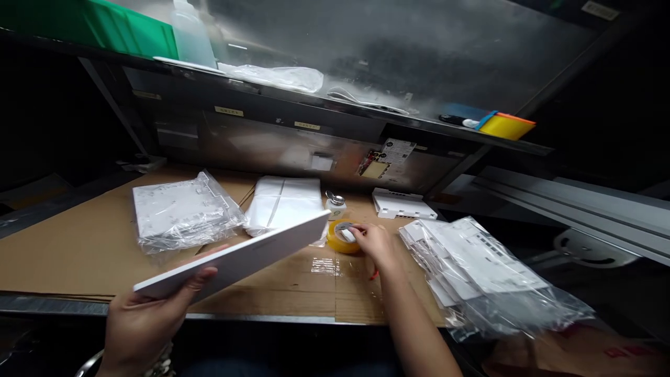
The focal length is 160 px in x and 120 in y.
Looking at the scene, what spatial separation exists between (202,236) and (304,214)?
0.779 feet

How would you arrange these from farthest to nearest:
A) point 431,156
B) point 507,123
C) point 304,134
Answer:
point 304,134, point 431,156, point 507,123

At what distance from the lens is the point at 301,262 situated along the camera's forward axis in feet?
1.280

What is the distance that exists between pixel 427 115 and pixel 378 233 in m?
0.465

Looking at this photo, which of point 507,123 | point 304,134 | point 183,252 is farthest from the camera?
point 304,134

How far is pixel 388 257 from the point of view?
31.1 cm

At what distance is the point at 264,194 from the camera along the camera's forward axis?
20.26 inches

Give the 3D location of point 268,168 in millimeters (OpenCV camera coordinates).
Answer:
(-251, -108, 639)

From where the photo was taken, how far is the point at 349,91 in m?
0.435

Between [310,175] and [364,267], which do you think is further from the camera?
[310,175]

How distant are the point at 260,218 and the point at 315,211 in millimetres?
151

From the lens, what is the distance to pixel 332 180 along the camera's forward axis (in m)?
0.670

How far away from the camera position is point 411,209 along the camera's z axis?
23.99 inches

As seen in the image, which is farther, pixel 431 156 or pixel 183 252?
pixel 431 156

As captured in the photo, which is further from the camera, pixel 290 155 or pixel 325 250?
pixel 290 155

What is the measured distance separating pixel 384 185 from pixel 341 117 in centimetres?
42.3

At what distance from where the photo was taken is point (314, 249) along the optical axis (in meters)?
0.425

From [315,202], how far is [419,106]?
0.479 meters

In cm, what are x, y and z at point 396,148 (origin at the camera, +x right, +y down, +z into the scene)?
(21.2, -18.2, 54.3)

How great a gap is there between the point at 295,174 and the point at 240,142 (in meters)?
0.311

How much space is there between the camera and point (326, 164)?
0.582 m

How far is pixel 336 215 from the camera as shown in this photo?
498 mm

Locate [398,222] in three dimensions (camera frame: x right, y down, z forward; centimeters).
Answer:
(23.9, 15.4, 59.4)
